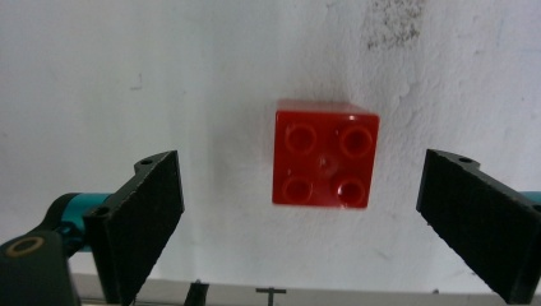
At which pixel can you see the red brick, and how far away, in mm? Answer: x=326, y=153, 85 mm
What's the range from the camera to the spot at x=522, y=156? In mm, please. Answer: 128 mm.
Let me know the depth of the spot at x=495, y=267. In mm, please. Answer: 67 mm.
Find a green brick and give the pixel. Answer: Not in view.
